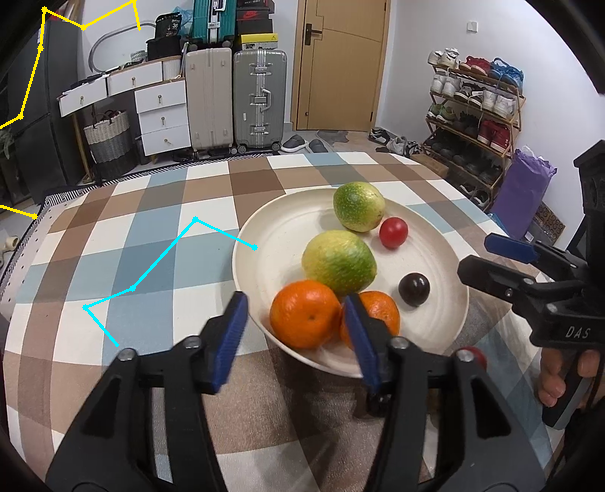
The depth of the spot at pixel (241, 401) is 112 mm.
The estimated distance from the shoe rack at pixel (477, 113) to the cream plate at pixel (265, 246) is 1659 mm.
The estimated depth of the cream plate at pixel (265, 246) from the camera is 203 mm.
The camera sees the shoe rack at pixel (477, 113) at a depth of 1004 mm.
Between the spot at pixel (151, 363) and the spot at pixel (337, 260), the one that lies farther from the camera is the spot at pixel (337, 260).
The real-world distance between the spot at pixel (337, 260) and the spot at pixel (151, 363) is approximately 119 mm.
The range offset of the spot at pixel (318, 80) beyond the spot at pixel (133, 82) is 824 mm.
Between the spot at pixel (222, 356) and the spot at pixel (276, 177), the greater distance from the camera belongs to the spot at pixel (276, 177).
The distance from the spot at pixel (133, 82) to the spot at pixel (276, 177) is 1443 mm.
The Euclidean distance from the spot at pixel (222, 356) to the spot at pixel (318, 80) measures 2236 mm.
